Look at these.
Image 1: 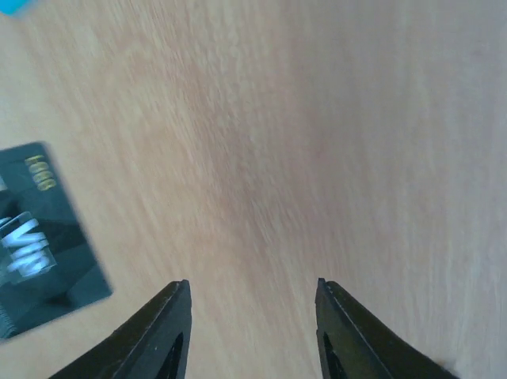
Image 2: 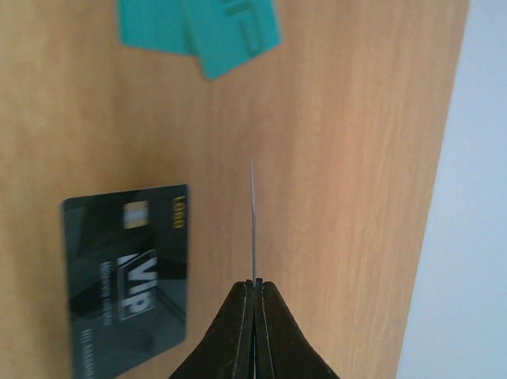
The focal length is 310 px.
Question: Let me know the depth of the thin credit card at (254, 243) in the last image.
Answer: 18.3cm

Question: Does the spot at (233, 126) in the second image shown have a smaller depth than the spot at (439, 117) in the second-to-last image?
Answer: Yes

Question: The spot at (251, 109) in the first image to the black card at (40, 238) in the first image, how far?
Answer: 12.0cm

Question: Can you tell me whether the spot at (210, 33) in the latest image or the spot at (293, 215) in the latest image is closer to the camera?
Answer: The spot at (210, 33) in the latest image

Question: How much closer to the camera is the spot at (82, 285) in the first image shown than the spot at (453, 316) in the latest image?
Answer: 30.5cm

